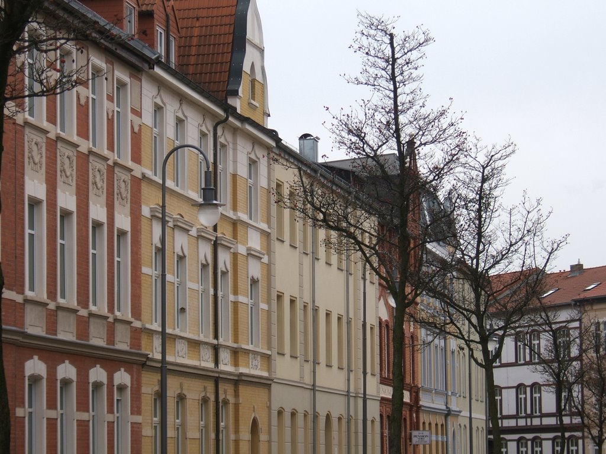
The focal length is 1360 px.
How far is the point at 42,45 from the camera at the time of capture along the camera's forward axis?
60.4 ft

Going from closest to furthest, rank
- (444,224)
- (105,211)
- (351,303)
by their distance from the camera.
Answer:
(105,211) → (444,224) → (351,303)

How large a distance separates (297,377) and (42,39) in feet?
101

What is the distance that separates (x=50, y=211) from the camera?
2883 cm

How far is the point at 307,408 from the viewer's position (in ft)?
159

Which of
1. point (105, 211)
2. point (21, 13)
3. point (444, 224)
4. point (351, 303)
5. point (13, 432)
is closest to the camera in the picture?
point (21, 13)

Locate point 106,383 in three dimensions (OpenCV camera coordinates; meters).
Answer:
(-4.52, 3.60, 31.30)

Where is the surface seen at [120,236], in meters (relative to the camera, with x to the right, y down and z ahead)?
(-4.43, 0.22, 33.09)

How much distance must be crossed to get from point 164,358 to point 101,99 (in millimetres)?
7626

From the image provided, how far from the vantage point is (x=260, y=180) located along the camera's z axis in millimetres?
44312

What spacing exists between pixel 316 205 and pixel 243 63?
30.2ft

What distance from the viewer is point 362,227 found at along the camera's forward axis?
35.2 metres

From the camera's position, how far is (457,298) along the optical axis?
48000mm

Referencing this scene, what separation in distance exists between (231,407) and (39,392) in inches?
513

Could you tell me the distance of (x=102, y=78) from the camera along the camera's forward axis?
32.3 metres

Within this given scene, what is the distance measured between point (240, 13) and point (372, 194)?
10.3 metres

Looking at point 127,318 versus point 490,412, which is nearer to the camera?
point 127,318

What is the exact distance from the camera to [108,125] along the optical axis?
32375mm

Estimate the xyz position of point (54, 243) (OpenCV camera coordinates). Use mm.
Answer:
(-5310, 361, 29141)

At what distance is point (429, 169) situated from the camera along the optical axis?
3550cm

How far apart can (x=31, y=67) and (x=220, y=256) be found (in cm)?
2033

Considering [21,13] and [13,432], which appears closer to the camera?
[21,13]
